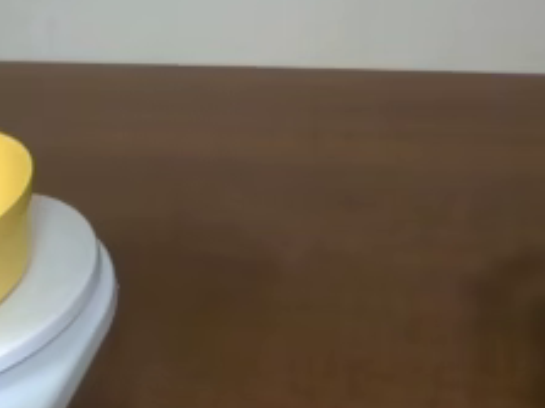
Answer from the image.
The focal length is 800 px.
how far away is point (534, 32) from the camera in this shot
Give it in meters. 0.583 m
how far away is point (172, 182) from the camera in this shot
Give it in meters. 0.492 m
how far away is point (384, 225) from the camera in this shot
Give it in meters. 0.441 m
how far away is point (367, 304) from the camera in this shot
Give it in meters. 0.385 m
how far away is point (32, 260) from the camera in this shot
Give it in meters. 0.361 m
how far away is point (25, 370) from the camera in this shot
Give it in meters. 0.321 m
